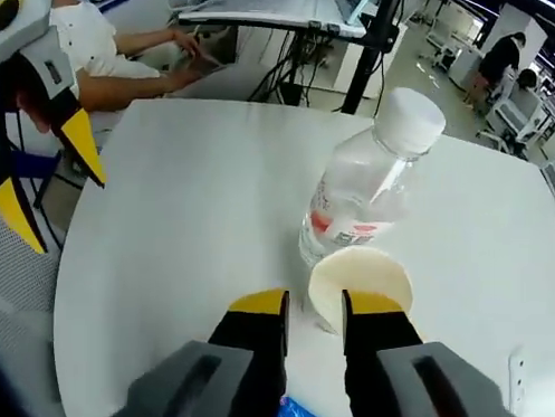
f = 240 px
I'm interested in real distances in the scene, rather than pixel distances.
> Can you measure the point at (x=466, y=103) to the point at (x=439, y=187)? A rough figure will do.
3257 millimeters.
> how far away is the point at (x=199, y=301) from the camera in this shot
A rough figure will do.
195 millimeters.
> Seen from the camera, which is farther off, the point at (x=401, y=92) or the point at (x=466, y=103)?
The point at (x=466, y=103).
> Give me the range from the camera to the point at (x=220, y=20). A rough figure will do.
231 millimeters.
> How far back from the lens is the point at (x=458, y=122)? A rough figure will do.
1911 millimeters.
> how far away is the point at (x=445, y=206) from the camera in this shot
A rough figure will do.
284 millimeters.
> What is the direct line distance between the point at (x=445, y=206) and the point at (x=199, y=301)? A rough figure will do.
339 millimeters.
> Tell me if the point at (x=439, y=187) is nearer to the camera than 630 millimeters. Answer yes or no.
Yes.
